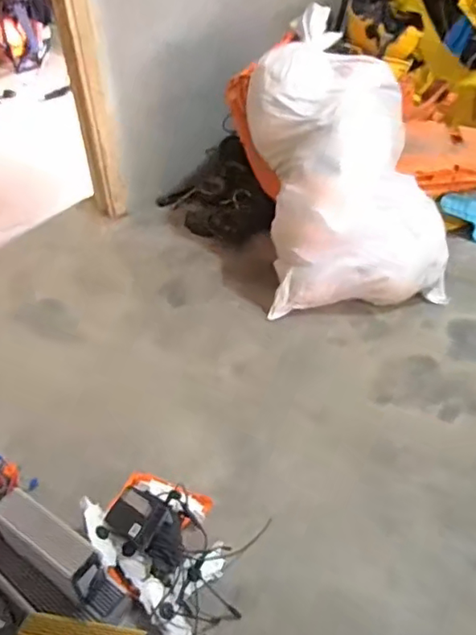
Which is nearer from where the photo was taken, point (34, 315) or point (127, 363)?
point (127, 363)

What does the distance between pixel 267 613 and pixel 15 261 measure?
1.395 m

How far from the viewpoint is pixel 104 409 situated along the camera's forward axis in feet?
4.458

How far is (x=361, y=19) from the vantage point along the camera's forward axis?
1906 millimetres

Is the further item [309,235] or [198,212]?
[198,212]

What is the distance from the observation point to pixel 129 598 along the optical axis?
0.962m

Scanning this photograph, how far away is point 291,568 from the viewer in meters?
1.019

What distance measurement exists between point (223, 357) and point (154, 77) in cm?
105.8

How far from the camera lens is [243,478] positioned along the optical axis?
1.246 m

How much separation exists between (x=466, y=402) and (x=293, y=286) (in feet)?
1.807

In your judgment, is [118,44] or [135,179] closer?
[118,44]

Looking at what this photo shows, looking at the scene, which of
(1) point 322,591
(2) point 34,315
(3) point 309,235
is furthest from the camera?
(2) point 34,315

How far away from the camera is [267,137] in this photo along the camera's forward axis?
159.2 cm

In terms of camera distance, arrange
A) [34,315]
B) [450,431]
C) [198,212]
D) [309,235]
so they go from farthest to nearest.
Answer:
1. [198,212]
2. [34,315]
3. [309,235]
4. [450,431]

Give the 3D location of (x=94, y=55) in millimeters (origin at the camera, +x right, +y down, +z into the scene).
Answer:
(-455, -827, 1720)

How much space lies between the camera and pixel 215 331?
1.591 metres

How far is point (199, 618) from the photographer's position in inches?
37.46

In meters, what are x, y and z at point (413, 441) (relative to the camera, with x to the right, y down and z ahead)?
(0.419, 0.297, 1.292)

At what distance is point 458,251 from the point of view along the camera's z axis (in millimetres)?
1882

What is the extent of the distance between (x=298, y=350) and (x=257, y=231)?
647 mm

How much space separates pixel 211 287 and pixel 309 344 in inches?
16.02

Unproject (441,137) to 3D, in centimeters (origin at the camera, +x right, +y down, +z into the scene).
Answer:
(69.7, -61.5, 191.0)

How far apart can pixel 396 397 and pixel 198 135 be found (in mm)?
1329
